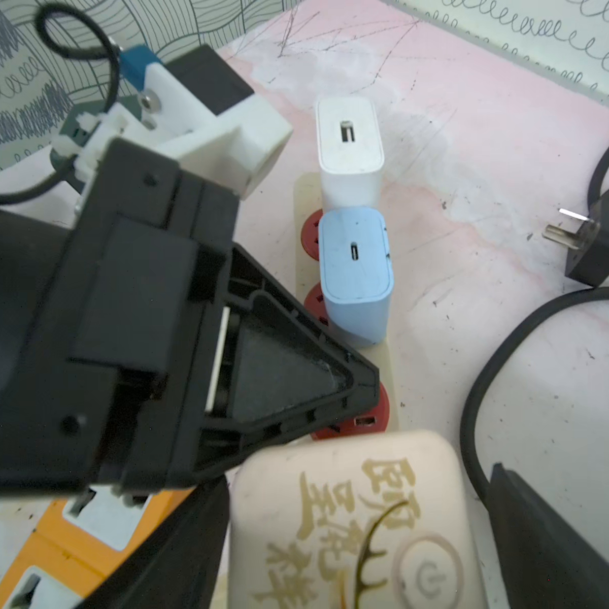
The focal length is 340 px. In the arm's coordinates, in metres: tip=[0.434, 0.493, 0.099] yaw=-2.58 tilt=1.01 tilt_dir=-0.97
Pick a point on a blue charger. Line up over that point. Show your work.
Blue charger: at (355, 252)
Spot straight below the gripper: (357, 492)
Error right in the image ≈ -0.002 m
Error up in the image ≈ 0.091 m
Image right, in the arm's axes = (cos(yaw), sin(yaw)) = (cos(-2.58), sin(-2.58)) = (-0.846, -0.533)
Image up, in the arm's axes = (-sin(yaw), cos(yaw)) = (0.533, -0.846)
Move = error right × image right + error up × image up = -0.002 × (-0.846, -0.533) + 0.091 × (0.533, -0.846) = (0.050, -0.076) m
Goal = tip + move = (0.434, 0.493) + (0.050, -0.076) = (0.484, 0.417) m
Distance to move = √(0.050² + (-0.076)²) = 0.091 m
Lined up before the move (within 0.02 m)? 0.091 ≥ 0.02, so no
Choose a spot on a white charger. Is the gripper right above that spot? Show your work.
White charger: at (348, 134)
Spot straight below the gripper: (357, 492)
Error right in the image ≈ -0.005 m
Error up in the image ≈ 0.142 m
Image right, in the arm's axes = (cos(yaw), sin(yaw)) = (cos(-2.58), sin(-2.58)) = (-0.846, -0.533)
Image up, in the arm's axes = (-sin(yaw), cos(yaw)) = (0.533, -0.846)
Move = error right × image right + error up × image up = -0.005 × (-0.846, -0.533) + 0.142 × (0.533, -0.846) = (0.080, -0.117) m
Goal = tip + move = (0.434, 0.493) + (0.080, -0.117) = (0.514, 0.376) m
Distance to move = √(0.080² + (-0.117)²) = 0.142 m
Lined up (within 0.02 m)? 0.142 ≥ 0.02, so no
